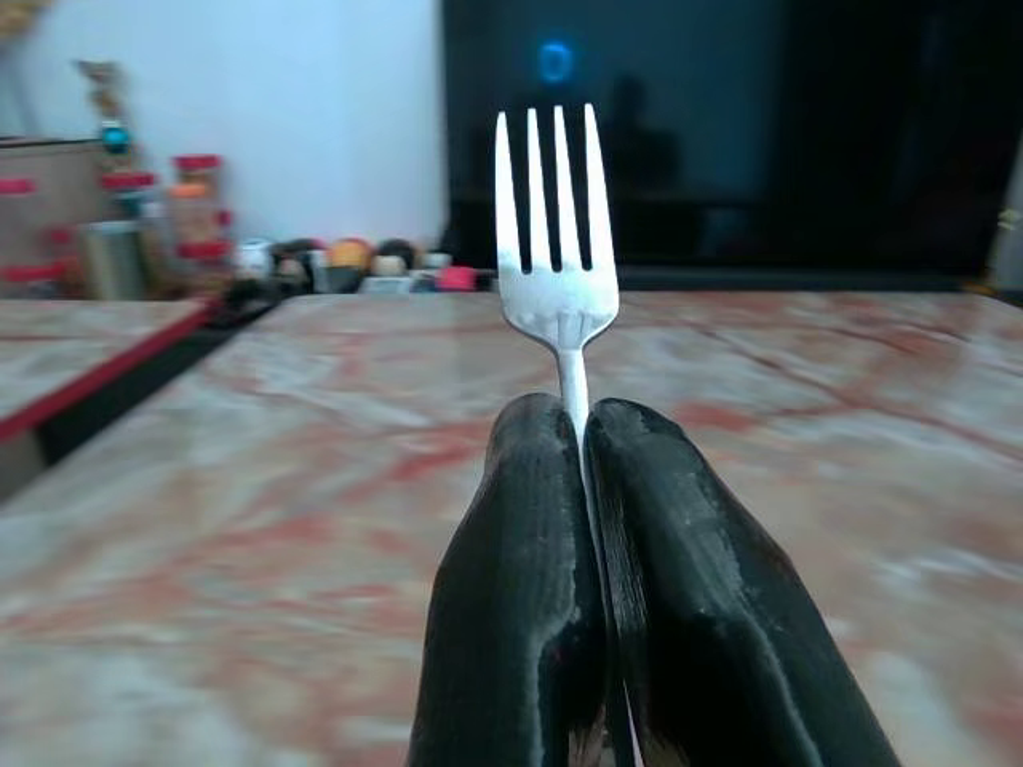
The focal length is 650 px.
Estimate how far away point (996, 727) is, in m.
0.248
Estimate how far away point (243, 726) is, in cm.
25.3
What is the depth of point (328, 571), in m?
0.339
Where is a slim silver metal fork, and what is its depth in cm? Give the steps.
Location: (563, 307)
Edge pixels: (499, 285), (615, 272)
Apparent size = √((615 − 499)² + (285 − 272)²) = 117 px
True size ≈ 2.2 cm
Distance from the camera = focal length × true size ÷ apparent size = 650 × 2.2 ÷ 117 = 12.2 cm
